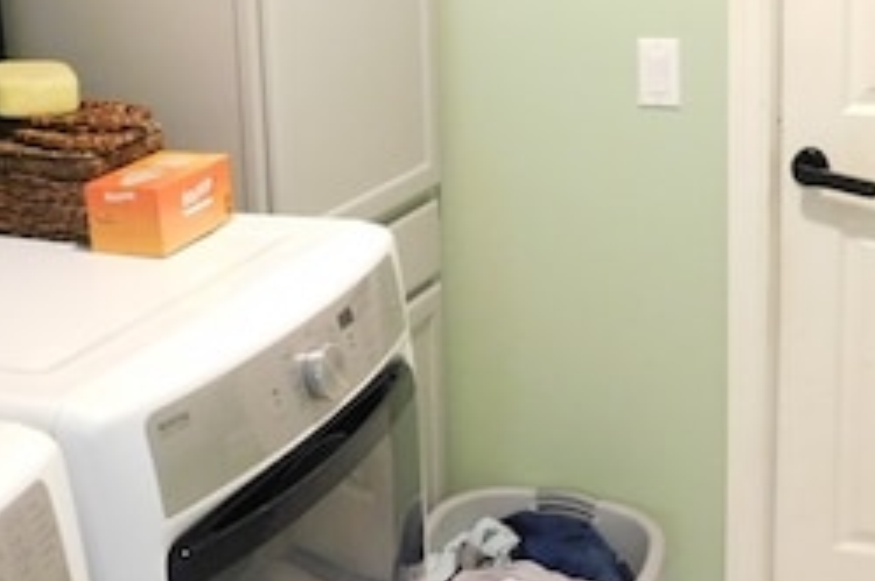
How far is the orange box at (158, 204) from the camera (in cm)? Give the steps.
Edges: (84, 204), (234, 204)
Physical size: about 17.8 cm
Size in the image = 234 - 84 = 150 px
Focal length: about 1460 px
Depth = focal length * physical size / size in the image = 1460 * 17.8 / 150 = 173.3 cm
